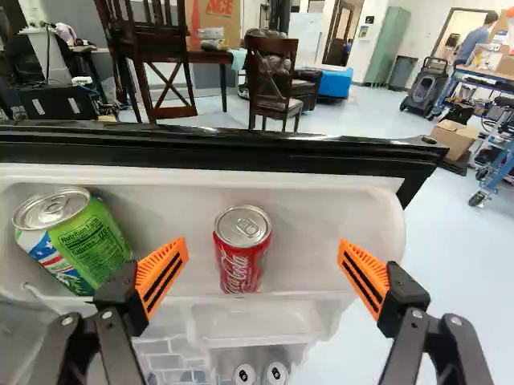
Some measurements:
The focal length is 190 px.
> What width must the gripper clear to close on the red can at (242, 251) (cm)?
roughly 4.7 cm
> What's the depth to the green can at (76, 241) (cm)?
The depth is 15.3 cm.
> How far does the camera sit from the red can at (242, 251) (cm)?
16.7 cm.
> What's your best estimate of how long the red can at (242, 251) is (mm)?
Approximately 96 mm.
